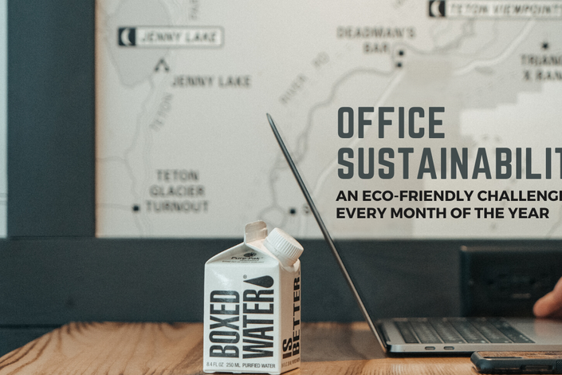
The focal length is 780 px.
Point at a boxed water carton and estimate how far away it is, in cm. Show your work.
Location: (253, 304)
Endpoints: (244, 371), (264, 222)
Span in pixels = sqrt((264 - 244)^2 + (371 - 222)^2) = 150 px
Actual span: about 10.6 cm
Depth = focal length * actual span / span in pixels = 780 * 10.6 / 150 = 55.1 cm
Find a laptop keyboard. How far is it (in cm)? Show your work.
Location: (458, 329)
Endpoints: (397, 328), (530, 340)
Span in pixels = sqrt((530 - 397)^2 + (340 - 328)^2) = 134 px
Actual span: about 11.9 cm
Depth = focal length * actual span / span in pixels = 780 * 11.9 / 134 = 69.3 cm
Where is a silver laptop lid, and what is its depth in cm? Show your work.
Location: (325, 232)
Endpoints: (267, 113), (384, 352)
Span in pixels = sqrt((384 - 267)^2 + (352 - 113)^2) = 266 px
Actual span: about 20.5 cm
Depth = focal length * actual span / span in pixels = 780 * 20.5 / 266 = 60.1 cm
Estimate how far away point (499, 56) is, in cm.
81.9
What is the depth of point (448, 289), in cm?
81.1
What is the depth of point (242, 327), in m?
0.551
